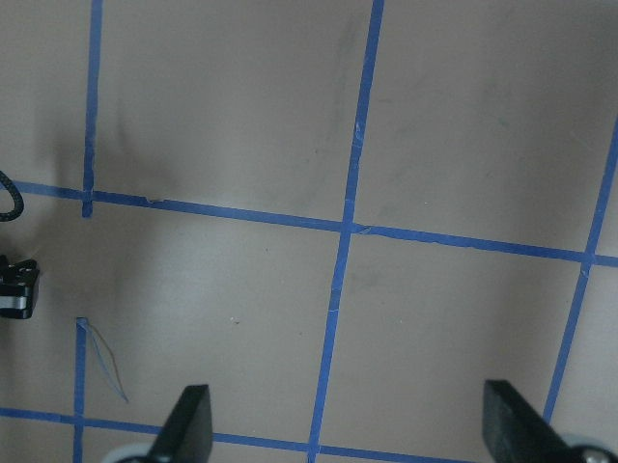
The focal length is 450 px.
<question>How far does the camera sit from the spot at pixel [205, 321]? (Unit: metres) Tell me briefly.</question>
<answer>The spot at pixel [205, 321] lies at roughly 0.447 m from the camera.</answer>
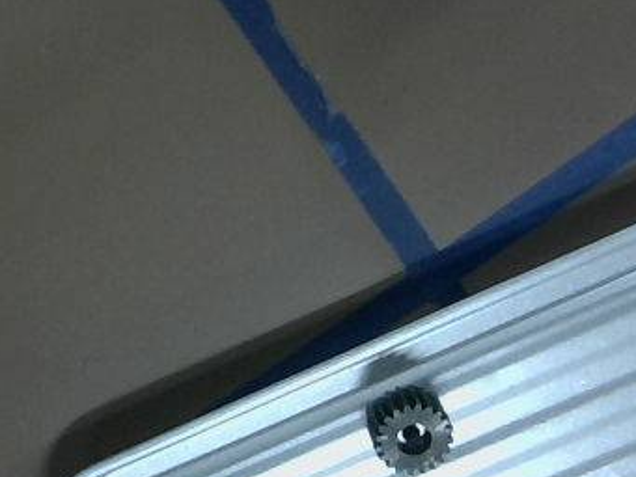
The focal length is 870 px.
<question>How far does the camera sit from the spot at pixel [101, 429]? (Unit: metres) Tell me briefly.</question>
<answer>The spot at pixel [101, 429] lies at roughly 0.242 m from the camera.</answer>
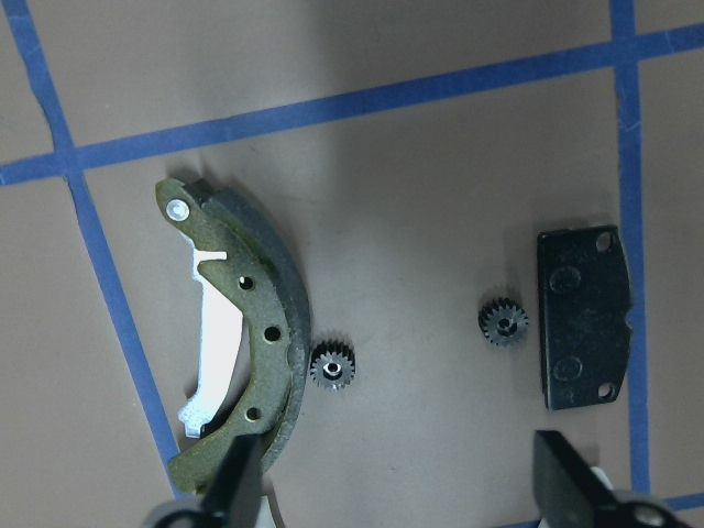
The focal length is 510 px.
<question>How far does the camera sit from the spot at pixel [52, 447]? (Unit: metres) Tell me briefly.</question>
<answer>The spot at pixel [52, 447] lies at roughly 0.262 m from the camera.</answer>
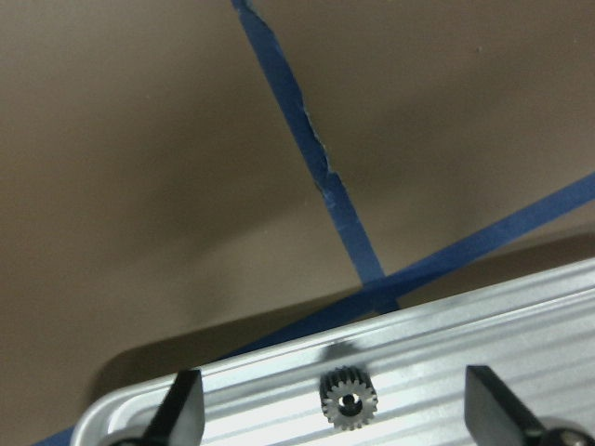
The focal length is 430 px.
<question>How far does the camera sit from the spot at pixel [463, 297]? (Unit: metres) Tell me briefly.</question>
<answer>The spot at pixel [463, 297] lies at roughly 0.166 m from the camera.</answer>
